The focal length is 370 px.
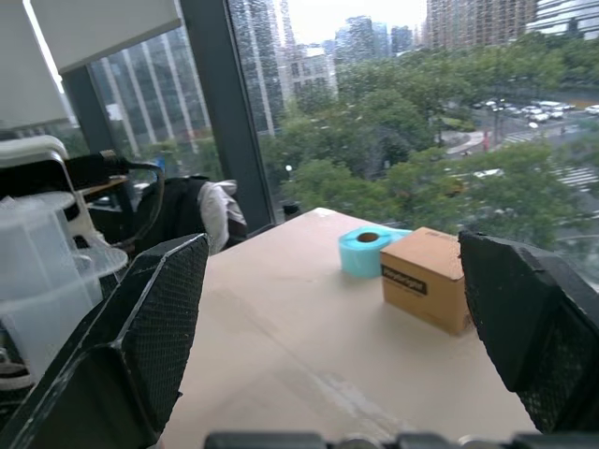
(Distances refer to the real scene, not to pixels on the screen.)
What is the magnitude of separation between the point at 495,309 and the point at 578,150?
3.521 feet

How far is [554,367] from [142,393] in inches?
2.90

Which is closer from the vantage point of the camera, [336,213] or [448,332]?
[448,332]

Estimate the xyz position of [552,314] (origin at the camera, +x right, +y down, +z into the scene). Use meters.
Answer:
(0.047, 0.016, 0.066)

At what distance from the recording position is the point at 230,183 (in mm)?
1156

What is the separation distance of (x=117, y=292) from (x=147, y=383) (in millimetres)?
18

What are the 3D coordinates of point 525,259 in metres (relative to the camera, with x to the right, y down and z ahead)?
(0.046, 0.007, 0.073)

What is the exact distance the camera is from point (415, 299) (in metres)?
0.49

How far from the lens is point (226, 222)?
1112 millimetres

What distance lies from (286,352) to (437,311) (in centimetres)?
20.4

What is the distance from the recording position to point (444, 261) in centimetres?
46.6

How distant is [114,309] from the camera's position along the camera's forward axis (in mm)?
65

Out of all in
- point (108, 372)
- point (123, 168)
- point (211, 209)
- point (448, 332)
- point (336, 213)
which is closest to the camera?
point (108, 372)

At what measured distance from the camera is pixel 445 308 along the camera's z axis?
454 mm

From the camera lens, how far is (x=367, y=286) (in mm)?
594

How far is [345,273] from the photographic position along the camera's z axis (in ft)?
2.11

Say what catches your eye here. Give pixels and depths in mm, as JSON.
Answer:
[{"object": "cardboard box", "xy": [425, 278], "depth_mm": 466}]

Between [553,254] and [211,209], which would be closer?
[553,254]
